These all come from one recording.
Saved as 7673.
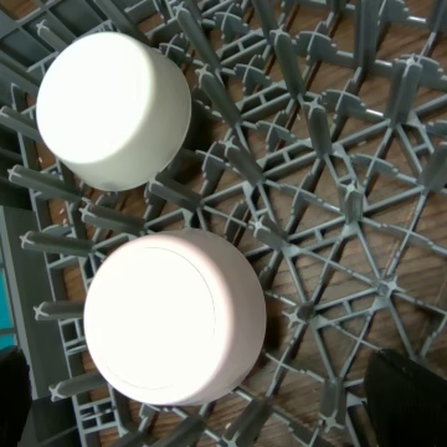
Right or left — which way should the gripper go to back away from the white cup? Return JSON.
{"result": "right"}

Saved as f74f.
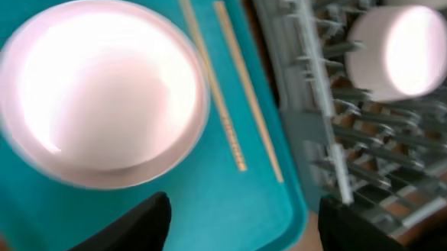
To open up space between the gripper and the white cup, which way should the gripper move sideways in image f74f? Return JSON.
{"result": "left"}

